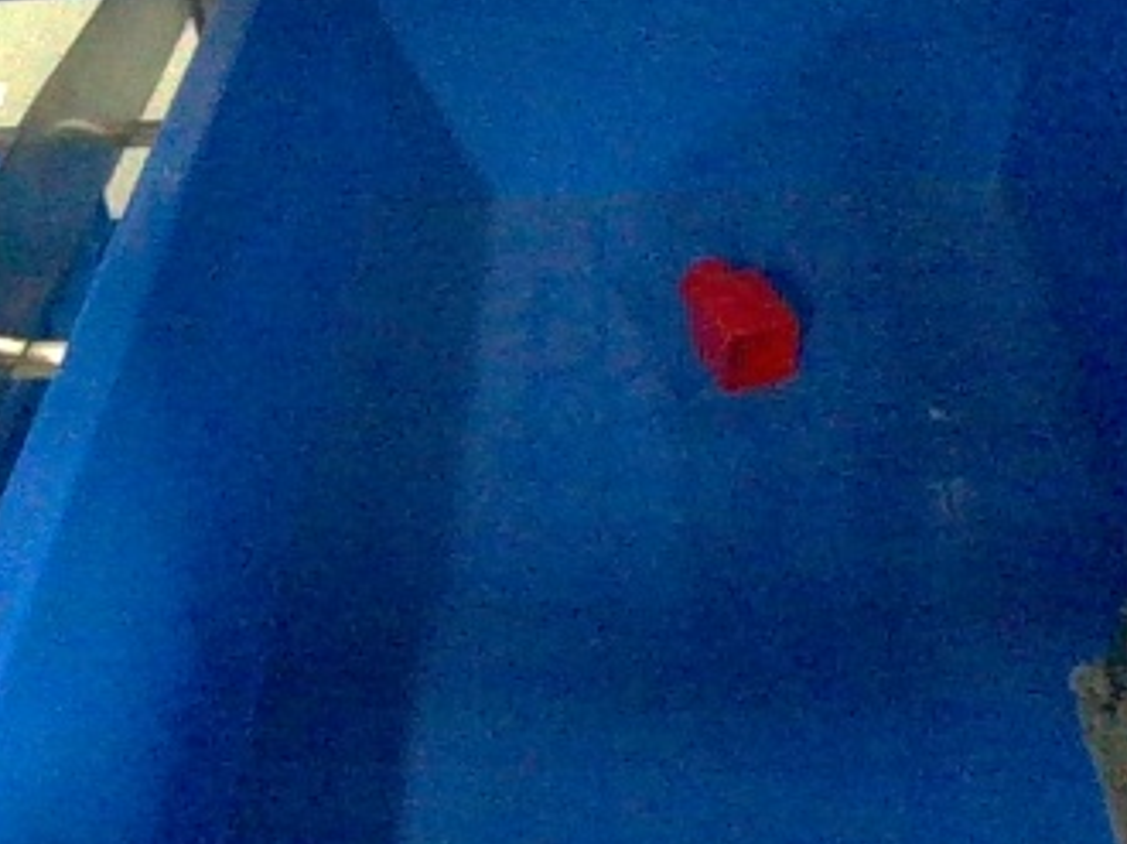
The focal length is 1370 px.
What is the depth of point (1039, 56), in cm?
60.5
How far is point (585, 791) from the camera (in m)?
0.453
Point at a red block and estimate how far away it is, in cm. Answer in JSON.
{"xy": [742, 326], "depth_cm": 57.1}
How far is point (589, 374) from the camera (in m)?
0.600
